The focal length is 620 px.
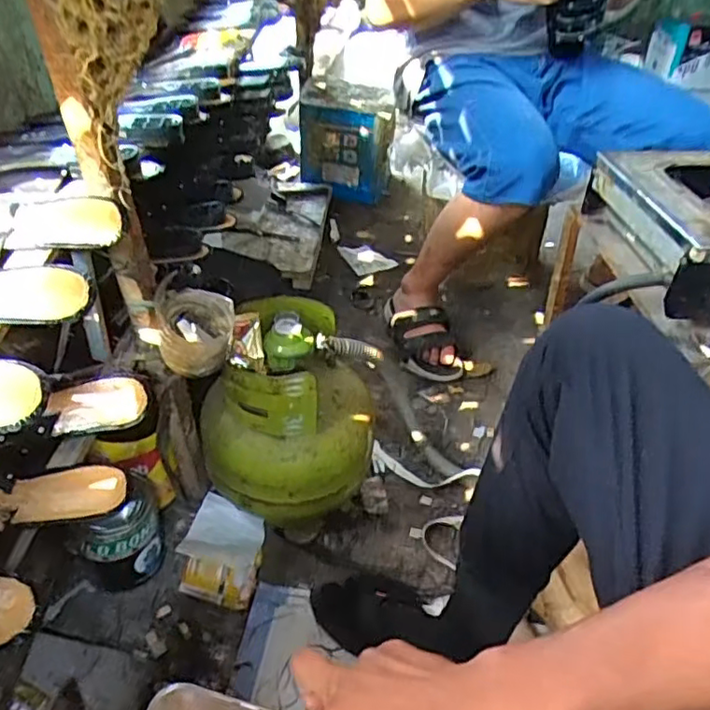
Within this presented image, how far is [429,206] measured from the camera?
143.6cm

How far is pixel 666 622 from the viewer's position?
1.104 feet

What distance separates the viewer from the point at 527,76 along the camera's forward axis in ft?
3.625

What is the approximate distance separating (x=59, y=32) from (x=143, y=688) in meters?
0.702

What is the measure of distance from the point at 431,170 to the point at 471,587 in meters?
0.861

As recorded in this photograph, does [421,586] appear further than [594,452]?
Yes

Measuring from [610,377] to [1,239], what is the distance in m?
0.530

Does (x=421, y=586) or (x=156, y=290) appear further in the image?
(x=421, y=586)

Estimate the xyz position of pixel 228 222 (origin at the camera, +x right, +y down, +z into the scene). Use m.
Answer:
(-0.196, -0.205, 0.961)

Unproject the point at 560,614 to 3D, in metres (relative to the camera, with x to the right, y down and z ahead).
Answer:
(0.254, 0.321, 0.770)

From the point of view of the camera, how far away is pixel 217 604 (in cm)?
82.3

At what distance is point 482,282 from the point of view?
1456 mm

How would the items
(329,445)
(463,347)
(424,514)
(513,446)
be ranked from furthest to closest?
1. (463,347)
2. (424,514)
3. (329,445)
4. (513,446)

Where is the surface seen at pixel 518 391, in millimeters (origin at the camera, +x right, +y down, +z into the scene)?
(158, 36, 603)

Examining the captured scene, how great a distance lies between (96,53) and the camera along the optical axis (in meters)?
0.516

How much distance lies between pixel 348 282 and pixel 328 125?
0.401 meters

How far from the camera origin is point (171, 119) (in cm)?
74.4

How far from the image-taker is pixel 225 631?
801 millimetres

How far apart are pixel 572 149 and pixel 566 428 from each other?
0.845 m

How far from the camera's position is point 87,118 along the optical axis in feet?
1.795

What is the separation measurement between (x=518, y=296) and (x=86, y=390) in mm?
1078

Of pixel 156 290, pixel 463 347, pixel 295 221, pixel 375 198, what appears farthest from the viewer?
pixel 375 198

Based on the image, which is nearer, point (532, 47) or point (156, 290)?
point (156, 290)
